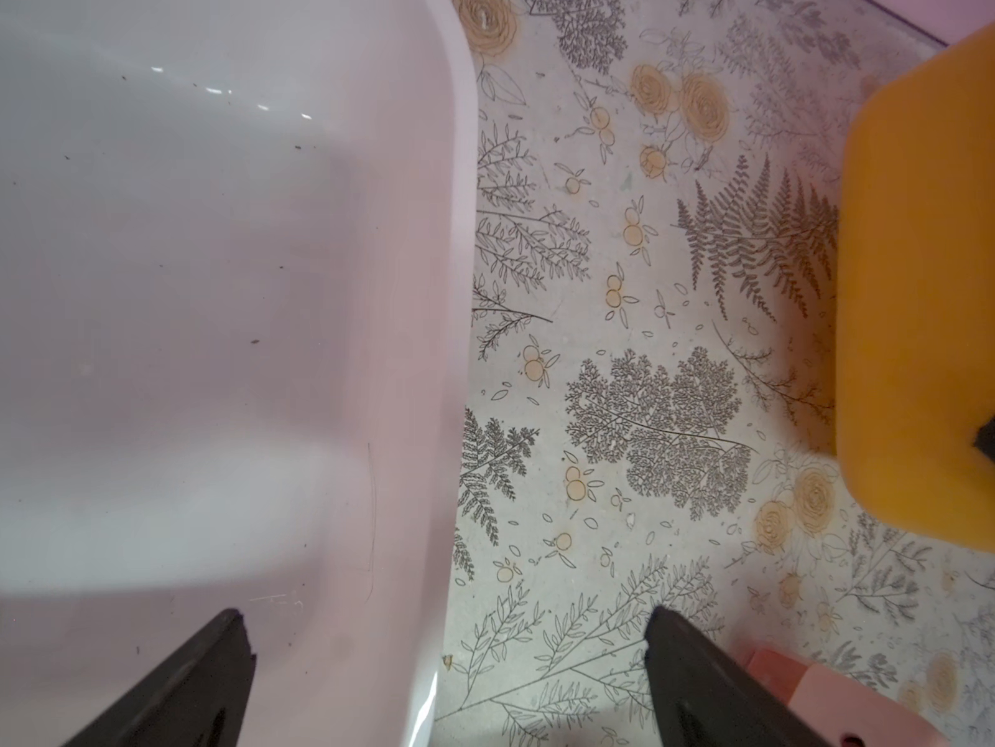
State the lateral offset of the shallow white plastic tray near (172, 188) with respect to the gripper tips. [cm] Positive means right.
-10.4

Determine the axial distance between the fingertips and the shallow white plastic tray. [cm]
10.7

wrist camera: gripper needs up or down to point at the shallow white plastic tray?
up

